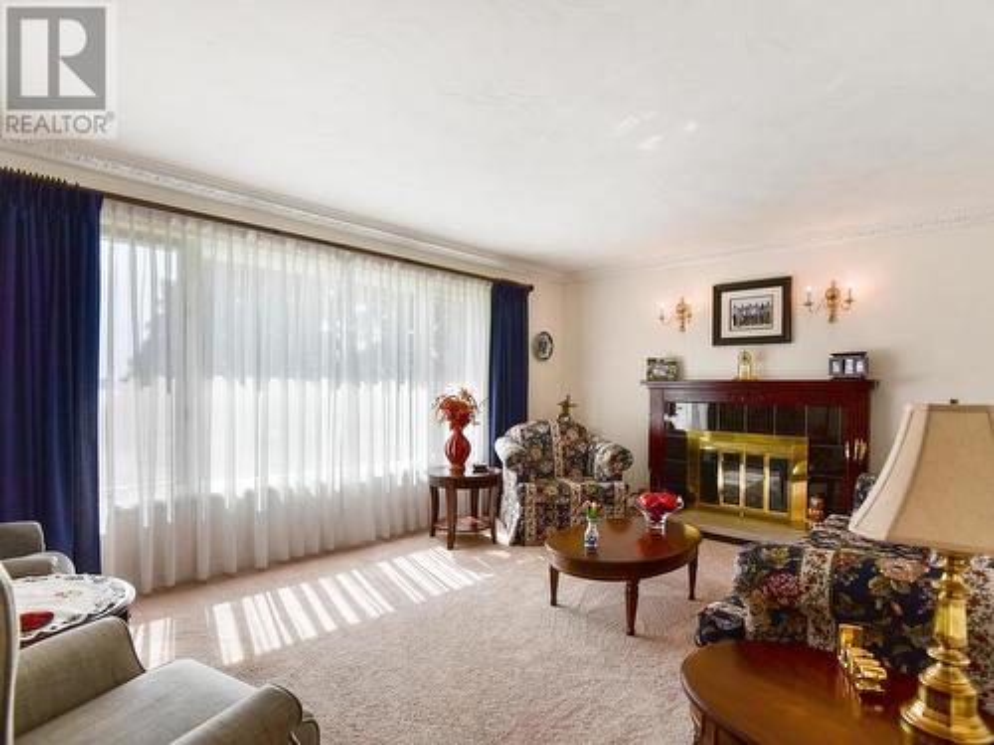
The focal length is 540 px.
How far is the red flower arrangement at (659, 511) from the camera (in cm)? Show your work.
Edges: (636, 504), (683, 504)
True size ≈ 29.1 cm
Size in the image = 683 - 636 = 47 px
Distance from the camera = focal length · true size / size in the image = 540 · 29.1 / 47 = 334.3 cm
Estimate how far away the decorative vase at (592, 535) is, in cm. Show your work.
Edges: (591, 519), (591, 552)
True size ≈ 19.0 cm
Size in the image = 552 - 519 = 33 px
Distance from the camera = focal length · true size / size in the image = 540 · 19.0 / 33 = 310.9 cm
